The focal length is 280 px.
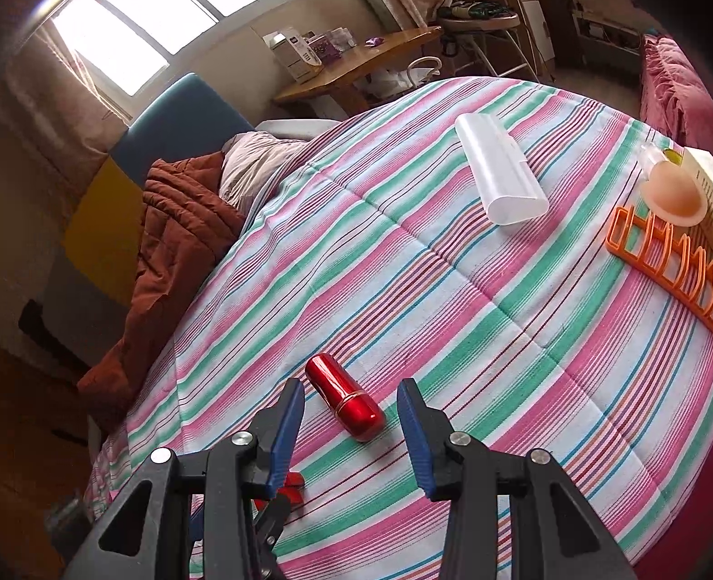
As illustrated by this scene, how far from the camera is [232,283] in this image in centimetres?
32.9

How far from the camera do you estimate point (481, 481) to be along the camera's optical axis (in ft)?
0.182

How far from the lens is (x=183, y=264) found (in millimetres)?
360

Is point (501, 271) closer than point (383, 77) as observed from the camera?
Yes

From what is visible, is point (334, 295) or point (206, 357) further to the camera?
point (206, 357)

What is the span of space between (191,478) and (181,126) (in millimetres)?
932

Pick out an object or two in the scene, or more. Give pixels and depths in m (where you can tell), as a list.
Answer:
- striped bedspread (447, 289): 0.196 m
- orange rack (665, 262)
- red capsule (345, 396): 0.167 m
- clear case (499, 175)

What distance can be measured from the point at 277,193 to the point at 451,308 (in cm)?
33.6

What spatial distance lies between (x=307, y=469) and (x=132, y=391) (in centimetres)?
37.7

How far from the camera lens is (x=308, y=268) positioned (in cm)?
28.0

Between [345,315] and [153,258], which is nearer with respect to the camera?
[345,315]

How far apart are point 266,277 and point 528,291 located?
261 millimetres

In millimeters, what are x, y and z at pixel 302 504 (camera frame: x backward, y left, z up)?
(-158, 39, -157)

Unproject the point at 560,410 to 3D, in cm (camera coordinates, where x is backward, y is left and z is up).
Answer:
(-11.7, -11.8, -6.6)

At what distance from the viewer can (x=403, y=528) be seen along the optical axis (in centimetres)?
12.2

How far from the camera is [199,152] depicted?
682 millimetres

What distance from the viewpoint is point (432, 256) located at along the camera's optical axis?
215 mm

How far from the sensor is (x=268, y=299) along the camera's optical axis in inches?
11.27
